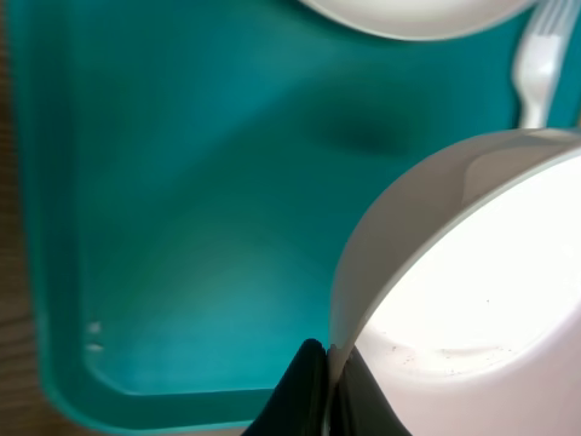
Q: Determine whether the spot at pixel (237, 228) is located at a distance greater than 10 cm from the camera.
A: Yes.
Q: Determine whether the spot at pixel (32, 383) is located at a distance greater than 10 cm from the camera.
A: Yes.
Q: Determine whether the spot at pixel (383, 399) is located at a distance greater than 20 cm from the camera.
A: No.
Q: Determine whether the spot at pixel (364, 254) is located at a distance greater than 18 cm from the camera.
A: No.
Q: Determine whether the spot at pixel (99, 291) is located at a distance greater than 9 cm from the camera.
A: Yes.
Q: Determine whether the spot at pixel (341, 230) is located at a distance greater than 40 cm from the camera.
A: No.
